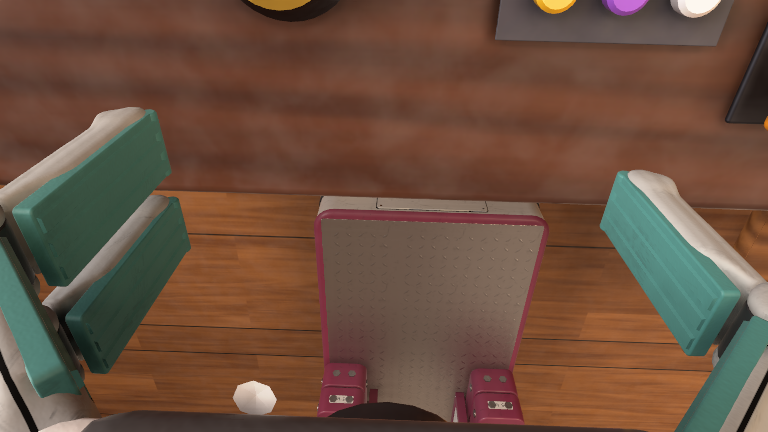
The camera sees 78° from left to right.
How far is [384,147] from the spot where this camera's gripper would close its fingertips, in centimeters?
26.1

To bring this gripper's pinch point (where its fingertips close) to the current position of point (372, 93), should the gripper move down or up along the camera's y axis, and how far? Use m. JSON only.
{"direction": "up", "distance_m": 0.087}

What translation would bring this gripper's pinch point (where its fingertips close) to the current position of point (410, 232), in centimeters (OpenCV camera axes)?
(5.8, 4.4, 94.0)

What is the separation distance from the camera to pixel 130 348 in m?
1.68

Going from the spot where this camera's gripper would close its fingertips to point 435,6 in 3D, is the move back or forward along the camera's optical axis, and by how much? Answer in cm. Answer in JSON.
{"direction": "forward", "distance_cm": 19.7}

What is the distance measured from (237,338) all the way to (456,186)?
142.2cm

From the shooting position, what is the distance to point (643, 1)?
0.979 ft

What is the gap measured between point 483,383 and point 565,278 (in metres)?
0.42

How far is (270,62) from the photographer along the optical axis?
1.160 feet

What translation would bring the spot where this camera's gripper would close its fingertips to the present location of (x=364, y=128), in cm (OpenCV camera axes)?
(-1.8, -6.3, 24.8)

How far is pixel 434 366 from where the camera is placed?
4.337 feet

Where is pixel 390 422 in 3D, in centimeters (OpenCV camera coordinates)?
(0.0, 1.0, 2.3)

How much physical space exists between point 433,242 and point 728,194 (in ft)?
2.33

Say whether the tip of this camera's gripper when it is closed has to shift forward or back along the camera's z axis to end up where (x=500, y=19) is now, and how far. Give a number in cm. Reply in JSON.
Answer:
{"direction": "forward", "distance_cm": 19.1}

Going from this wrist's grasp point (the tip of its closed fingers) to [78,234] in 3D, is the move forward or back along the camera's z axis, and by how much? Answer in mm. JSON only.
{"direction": "back", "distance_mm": 40}

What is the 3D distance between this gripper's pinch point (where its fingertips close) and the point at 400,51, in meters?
0.24

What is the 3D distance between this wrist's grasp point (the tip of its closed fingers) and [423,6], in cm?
24.2

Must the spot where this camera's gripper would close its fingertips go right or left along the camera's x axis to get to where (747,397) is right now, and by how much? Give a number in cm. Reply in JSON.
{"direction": "right", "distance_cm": 5.1}

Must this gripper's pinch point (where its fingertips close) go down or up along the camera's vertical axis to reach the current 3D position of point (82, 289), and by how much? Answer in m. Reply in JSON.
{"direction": "down", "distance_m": 0.023}

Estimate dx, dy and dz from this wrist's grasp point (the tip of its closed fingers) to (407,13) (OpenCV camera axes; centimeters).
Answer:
(1.5, -13.5, 20.0)
